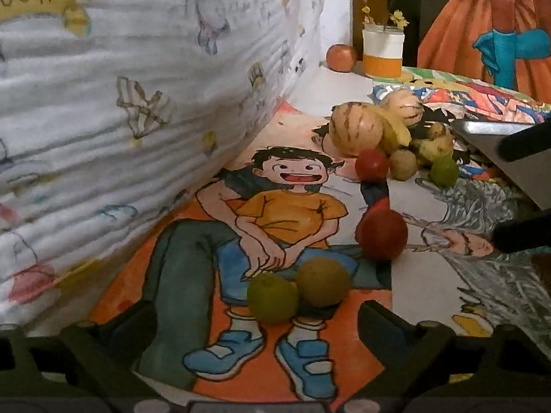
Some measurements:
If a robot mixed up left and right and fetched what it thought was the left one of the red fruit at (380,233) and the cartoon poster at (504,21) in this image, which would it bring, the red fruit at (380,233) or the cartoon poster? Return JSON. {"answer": "the cartoon poster"}
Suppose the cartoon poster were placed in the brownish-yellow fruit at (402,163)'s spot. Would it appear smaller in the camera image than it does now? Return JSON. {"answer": "no"}
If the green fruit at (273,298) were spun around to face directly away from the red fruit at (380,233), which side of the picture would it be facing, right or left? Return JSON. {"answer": "left"}
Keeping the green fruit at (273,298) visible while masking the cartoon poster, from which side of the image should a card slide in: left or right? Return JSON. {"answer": "right"}
